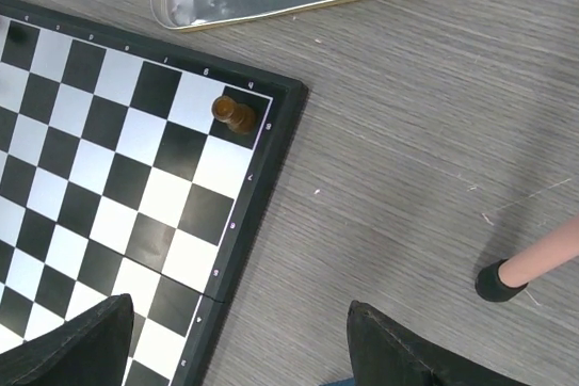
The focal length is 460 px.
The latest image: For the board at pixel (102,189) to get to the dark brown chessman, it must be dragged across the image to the right.
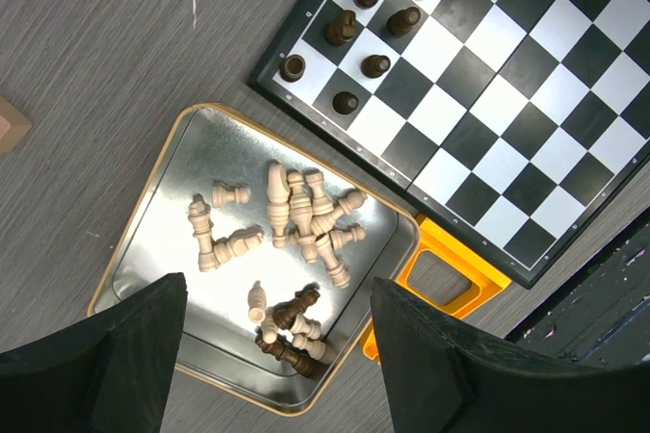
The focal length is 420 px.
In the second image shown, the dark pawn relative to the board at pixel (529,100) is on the left.
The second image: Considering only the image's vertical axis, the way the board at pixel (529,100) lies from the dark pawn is down.
